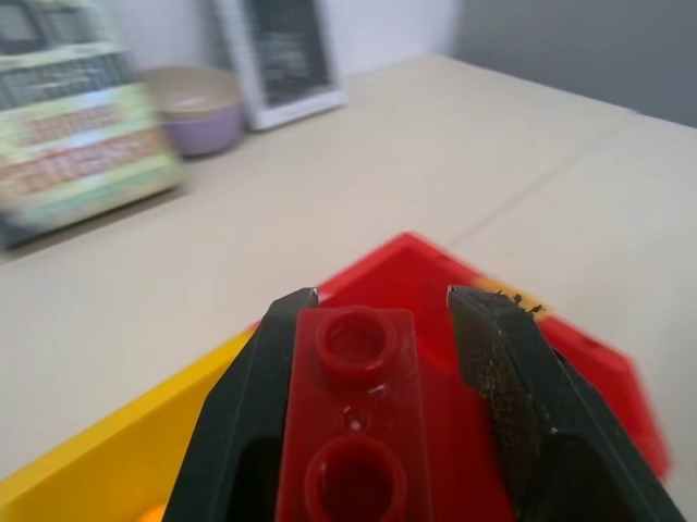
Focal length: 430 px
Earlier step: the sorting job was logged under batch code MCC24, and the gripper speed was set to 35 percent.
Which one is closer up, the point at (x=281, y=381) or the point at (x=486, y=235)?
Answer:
the point at (x=281, y=381)
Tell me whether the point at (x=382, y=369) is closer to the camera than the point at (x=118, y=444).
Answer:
yes
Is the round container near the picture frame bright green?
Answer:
No, it is purple with a tan top
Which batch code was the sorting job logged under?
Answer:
The sorting job was logged under batch code MCC24.
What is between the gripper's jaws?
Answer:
A red toy brick with round studs
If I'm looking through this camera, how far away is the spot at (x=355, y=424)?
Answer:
6.2 cm
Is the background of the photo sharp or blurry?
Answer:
It is blurry
